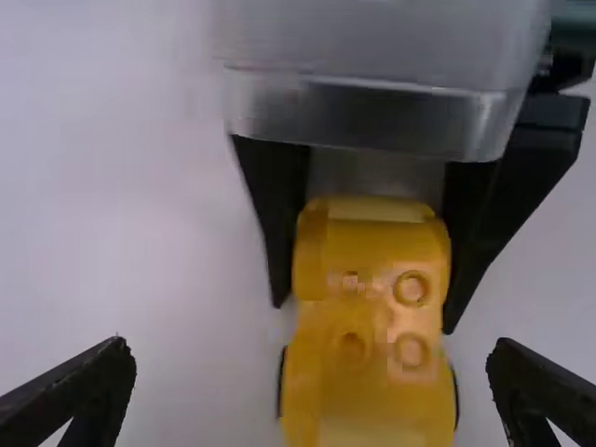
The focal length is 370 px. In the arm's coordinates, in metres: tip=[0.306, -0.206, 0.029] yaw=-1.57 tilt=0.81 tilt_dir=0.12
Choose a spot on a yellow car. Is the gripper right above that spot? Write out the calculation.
Yellow car: pixel (372, 326)
Where the gripper would land: (318, 358)
Gap right in the image ~ 0.019 m
Gap up in the image ~ 0.010 m
Image right, in the arm's axes = (cos(yaw), sin(yaw)) = (cos(-1.57), sin(-1.57)) = (0.001, -1.000)
Image up, in the arm's axes = (-sin(yaw), cos(yaw)) = (1.000, 0.001)
Move = gap right * image right + gap up * image up = 0.019 * (0.001, -1.000) + 0.010 * (1.000, 0.001) = (0.010, -0.019) m
Target = tip + move = (0.306, -0.206) + (0.010, -0.019) = (0.316, -0.225) m
Distance to move = sqrt(0.010**2 + (-0.019)**2) = 0.021 m
Lined up (within 0.02 m)? 0.021 >= 0.02, so no
